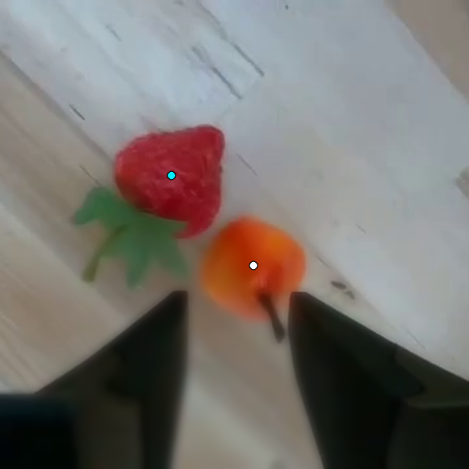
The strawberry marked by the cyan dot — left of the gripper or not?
Yes.
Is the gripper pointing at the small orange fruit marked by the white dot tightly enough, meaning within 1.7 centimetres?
Yes.
